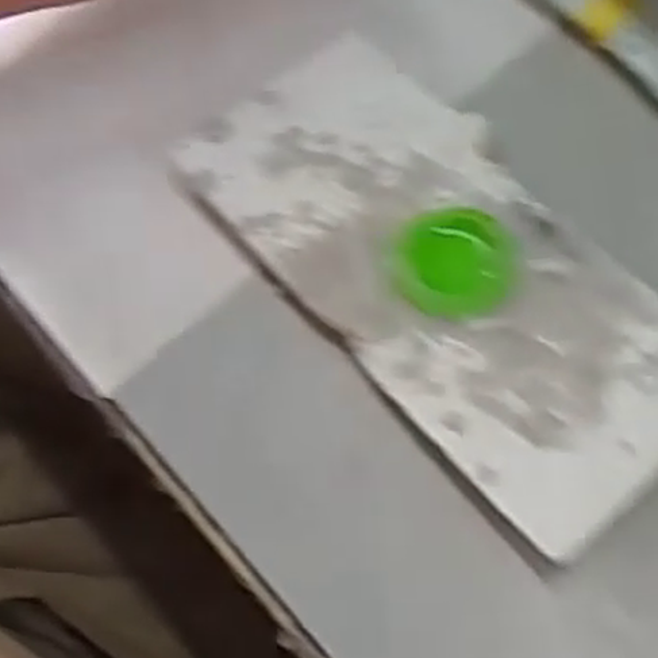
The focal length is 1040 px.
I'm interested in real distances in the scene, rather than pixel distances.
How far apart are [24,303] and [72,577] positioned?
0.656 ft

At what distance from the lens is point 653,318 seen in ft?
1.106

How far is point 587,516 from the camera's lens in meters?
0.312

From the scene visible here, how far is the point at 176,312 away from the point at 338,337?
0.204 ft

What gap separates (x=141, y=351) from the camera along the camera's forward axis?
369 millimetres

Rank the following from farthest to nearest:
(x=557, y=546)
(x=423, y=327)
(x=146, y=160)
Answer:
(x=146, y=160)
(x=423, y=327)
(x=557, y=546)

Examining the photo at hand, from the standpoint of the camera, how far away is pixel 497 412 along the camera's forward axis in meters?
0.330

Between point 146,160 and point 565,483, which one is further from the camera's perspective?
point 146,160

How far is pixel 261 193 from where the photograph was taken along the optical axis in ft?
1.211

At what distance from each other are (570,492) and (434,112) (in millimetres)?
147

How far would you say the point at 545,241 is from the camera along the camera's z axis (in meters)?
0.351

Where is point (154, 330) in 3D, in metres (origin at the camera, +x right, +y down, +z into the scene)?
(-0.062, 0.000, 0.370)

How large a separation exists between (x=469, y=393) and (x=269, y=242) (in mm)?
87

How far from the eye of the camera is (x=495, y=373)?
335 millimetres

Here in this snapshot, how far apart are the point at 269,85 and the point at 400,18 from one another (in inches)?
2.46

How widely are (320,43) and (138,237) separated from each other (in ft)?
0.331

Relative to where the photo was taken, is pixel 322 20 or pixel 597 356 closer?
pixel 597 356

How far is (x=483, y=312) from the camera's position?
1.117 feet

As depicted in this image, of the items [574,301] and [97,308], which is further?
[97,308]

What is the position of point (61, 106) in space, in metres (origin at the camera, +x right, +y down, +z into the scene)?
(-0.104, -0.087, 0.406)

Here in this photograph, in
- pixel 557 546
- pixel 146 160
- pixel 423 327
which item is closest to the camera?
pixel 557 546

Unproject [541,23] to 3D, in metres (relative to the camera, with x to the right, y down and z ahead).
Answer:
(0.080, -0.115, 0.397)

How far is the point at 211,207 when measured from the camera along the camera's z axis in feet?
1.226
